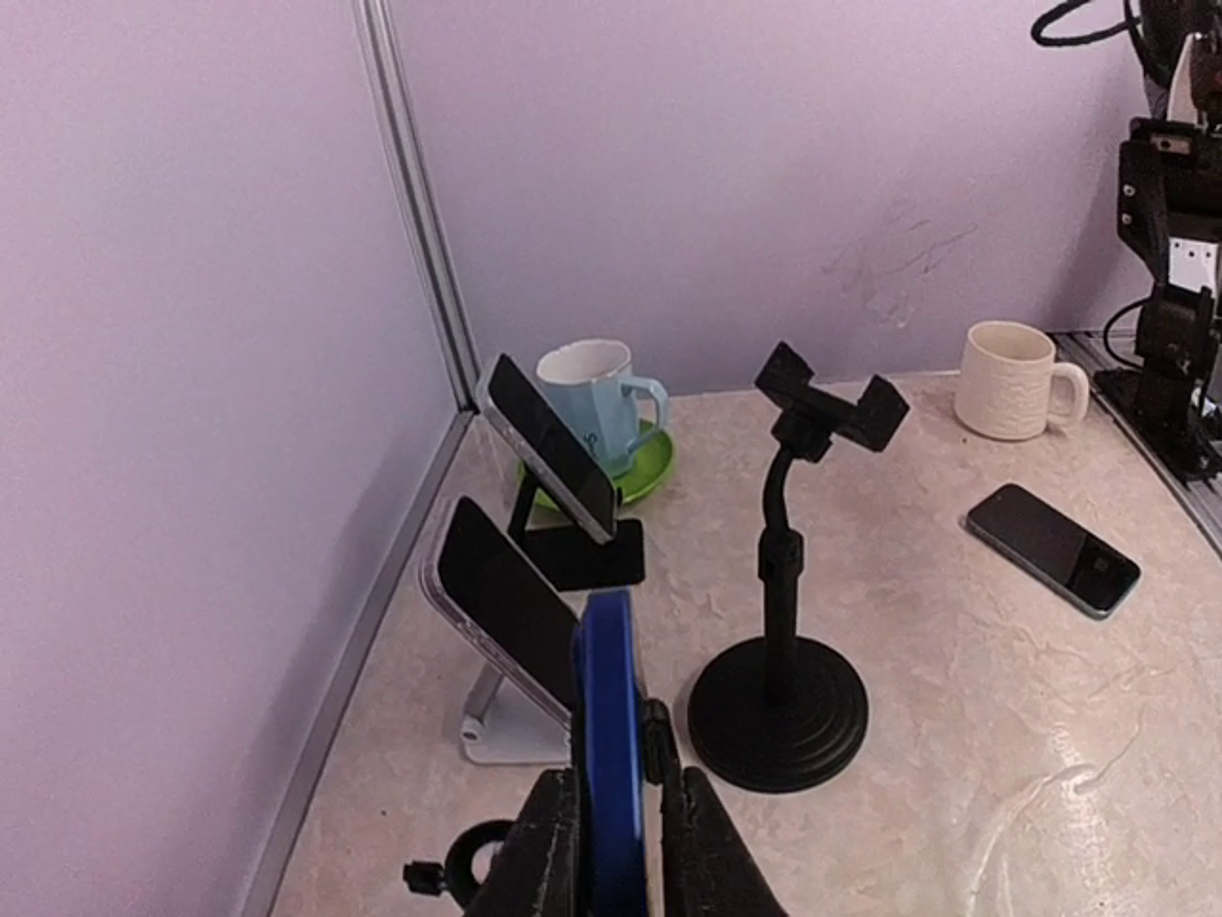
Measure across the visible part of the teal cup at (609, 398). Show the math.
Physical size ≈ 11.4 cm
Edge pixels: (566, 345), (646, 443)
Size in the image = sqrt((646 - 566)^2 + (443 - 345)^2) = 127 px
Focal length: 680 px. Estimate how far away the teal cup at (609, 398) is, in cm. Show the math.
Depth = focal length * physical size / size in the image = 680 * 11.4 / 127 = 61.0 cm
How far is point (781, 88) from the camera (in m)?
0.613
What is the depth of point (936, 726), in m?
0.360
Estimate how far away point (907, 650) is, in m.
0.412
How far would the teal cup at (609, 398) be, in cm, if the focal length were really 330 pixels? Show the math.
Depth = focal length * physical size / size in the image = 330 * 11.4 / 127 = 29.6 cm
